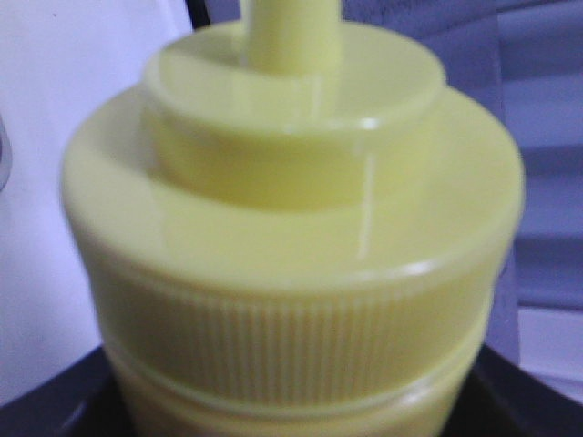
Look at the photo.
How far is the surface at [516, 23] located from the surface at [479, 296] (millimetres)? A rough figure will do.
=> Around 829 mm, point to point.
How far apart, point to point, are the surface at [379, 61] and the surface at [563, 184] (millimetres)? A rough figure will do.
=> I get 904 mm.
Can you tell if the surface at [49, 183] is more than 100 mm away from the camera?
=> Yep.
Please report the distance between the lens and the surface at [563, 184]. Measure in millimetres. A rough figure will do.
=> The surface at [563, 184] sits about 832 mm away.
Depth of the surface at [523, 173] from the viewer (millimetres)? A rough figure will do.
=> Around 870 mm.
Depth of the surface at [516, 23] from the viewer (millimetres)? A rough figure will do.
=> Depth: 751 mm.
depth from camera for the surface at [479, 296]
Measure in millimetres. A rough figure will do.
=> Its depth is about 70 mm.
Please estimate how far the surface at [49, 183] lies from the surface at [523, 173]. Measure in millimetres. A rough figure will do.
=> approx 859 mm
